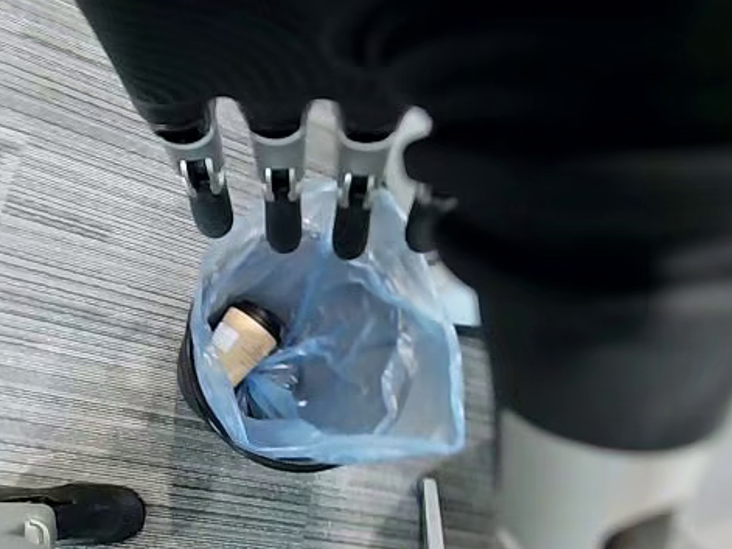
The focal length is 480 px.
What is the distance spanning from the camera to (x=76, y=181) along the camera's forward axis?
2.058ft

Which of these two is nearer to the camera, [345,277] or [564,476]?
[564,476]

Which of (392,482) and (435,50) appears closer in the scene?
(435,50)

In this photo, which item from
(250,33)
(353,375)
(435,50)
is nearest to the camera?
(435,50)

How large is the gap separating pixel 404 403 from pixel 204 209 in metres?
0.359

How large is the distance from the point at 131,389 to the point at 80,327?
9.7 cm

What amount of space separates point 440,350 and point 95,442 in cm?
42.0

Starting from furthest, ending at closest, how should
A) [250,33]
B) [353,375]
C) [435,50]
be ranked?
[353,375] > [250,33] > [435,50]

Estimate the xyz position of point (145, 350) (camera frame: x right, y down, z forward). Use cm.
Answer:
(-27.8, 9.7, 60.3)

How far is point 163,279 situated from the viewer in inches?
25.01

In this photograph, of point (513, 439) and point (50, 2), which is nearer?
point (513, 439)

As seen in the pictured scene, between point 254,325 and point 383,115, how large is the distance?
516mm

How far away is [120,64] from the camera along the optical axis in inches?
3.55

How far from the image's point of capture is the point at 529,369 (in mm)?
60

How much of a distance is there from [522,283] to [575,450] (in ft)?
0.077

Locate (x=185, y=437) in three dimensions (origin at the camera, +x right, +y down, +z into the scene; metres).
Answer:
(-0.228, 0.207, 0.596)

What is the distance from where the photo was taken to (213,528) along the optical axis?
0.583m

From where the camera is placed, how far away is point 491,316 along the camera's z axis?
63 millimetres

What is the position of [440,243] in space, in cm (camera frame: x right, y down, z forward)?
(1.0, -0.4, 6.7)

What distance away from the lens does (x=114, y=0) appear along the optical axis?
0.073m

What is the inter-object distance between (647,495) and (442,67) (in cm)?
5.8

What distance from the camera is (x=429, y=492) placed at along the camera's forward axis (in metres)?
0.700

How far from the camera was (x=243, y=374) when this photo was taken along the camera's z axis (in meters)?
0.602
